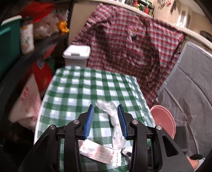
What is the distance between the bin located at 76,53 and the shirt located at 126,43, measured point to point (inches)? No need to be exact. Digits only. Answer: 16
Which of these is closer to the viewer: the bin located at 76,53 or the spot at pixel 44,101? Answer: spot at pixel 44,101
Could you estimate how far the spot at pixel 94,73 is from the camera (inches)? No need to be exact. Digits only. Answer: 17
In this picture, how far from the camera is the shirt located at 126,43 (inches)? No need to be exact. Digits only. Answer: 24
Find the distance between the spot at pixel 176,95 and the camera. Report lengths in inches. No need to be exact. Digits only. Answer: 16
